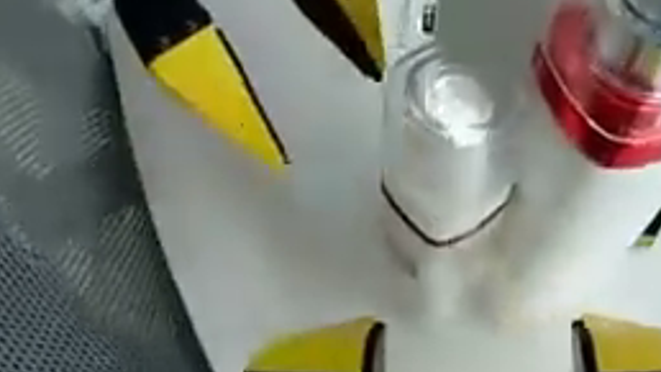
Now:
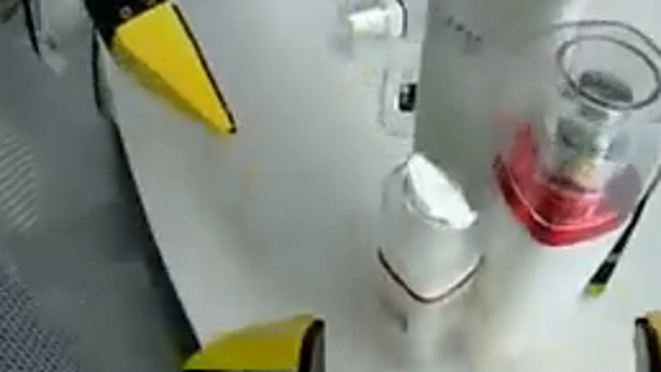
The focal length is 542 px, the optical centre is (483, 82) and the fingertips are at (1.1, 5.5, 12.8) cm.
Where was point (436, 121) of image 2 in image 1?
[459, 12]
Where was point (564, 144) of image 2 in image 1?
[632, 17]
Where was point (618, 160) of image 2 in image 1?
out of view
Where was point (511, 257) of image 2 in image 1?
[552, 187]
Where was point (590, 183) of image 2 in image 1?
out of view
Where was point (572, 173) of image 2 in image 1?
[638, 65]
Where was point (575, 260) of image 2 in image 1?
[634, 194]
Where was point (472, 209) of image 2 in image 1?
[503, 118]
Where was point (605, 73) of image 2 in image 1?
out of view
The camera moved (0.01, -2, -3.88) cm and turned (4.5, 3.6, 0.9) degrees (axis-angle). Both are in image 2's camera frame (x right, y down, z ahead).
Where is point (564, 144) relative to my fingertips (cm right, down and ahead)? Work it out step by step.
Match in image 1: (632, 17)
Lens distortion: small
Without the rotation = (632, 17) rotated by (-4.5, -3.6, -0.9) degrees = (594, 59)
Disparity in y = 59 - 144 = -85 px
Pixels from centre = 59 - 82 = -23 px
Depth = (focal length * move down - pixels from centre * move ahead) / disparity = (542 * (-2) - (-23) * (-3.88)) / (-85) = (-1084 - 89.24) / (-85) = -1173.24 / (-85) = 13.8 cm
Right of the camera = (x - centre x) * depth / focal length = (564 - 483) * 13.8 / 542 = 2.1 cm
Down from the camera = (y - centre y) * depth / focal length = (144 - 82) * 13.8 / 542 = 1.6 cm
From the fingertips = (right, down, depth) - fingertips = (2.1, 1.6, 13.8) - (1.1, 5.5, 12.8) = (1.0, -3.9, 1.0) cm
Between the fingers? no
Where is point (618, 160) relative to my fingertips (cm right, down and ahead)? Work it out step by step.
Match in image 1: out of view, so can't triangulate
Estimated depth ≈ 13.9 cm
Right of the camera = (x - centre x) * depth / focal length = (618 - 483) * 13.9 / 542 = 3.5 cm
Down from the camera = (y - centre y) * depth / focal length = (160 - 82) * 13.9 / 542 = 2.0 cm
From the fingertips = (right, down, depth) - fingertips = (3.5, 2.0, 13.9) - (1.1, 5.5, 12.8) = (2.4, -3.5, 1.1) cm
Between the fingers? no
